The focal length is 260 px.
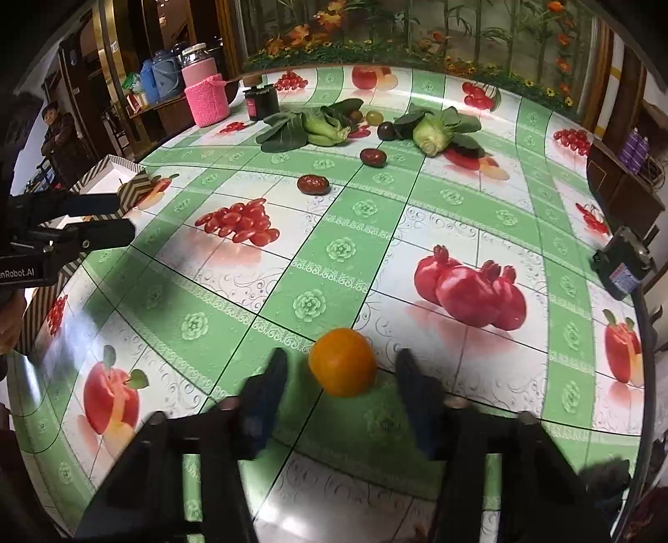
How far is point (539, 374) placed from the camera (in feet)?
0.402

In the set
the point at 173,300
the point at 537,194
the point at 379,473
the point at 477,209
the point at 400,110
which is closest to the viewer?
the point at 379,473

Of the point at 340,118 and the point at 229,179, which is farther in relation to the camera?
the point at 340,118

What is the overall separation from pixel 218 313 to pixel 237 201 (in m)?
0.121

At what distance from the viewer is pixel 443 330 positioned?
146 mm

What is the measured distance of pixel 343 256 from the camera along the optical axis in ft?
0.588

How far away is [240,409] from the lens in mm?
76

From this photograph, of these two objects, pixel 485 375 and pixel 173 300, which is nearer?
pixel 485 375

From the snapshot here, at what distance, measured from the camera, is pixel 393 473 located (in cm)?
10.3

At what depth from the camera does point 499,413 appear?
0.114 meters

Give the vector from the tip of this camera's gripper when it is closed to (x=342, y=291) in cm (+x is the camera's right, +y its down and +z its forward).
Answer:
(0.0, -3.4, 3.5)

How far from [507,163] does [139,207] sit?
1.625 ft

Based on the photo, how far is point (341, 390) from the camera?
0.361 feet

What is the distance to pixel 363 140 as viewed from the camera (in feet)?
0.939

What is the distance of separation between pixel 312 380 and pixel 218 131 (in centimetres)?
44.8

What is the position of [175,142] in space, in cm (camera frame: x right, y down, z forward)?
(-32.5, -28.5, 36.7)

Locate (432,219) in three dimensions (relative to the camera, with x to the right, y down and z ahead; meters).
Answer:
(0.076, -0.057, 0.200)

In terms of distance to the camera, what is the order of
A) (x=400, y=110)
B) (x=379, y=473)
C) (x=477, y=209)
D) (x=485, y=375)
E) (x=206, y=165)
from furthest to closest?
1. (x=400, y=110)
2. (x=206, y=165)
3. (x=477, y=209)
4. (x=485, y=375)
5. (x=379, y=473)

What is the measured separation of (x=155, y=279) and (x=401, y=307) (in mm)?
197

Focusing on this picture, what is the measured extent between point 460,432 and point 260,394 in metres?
0.069

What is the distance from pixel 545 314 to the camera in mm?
145

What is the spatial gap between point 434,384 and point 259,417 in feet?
0.216

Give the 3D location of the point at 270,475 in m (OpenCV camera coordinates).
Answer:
(-0.036, 0.097, 0.103)

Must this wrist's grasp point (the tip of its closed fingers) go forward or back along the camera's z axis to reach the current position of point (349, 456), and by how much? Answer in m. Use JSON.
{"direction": "back", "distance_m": 0.020}

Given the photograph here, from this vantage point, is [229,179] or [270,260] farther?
[229,179]

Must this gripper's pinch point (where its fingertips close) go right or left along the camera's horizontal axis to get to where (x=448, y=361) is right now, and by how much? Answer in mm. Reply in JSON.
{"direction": "right", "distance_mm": 61}

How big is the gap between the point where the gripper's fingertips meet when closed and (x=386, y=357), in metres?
0.026
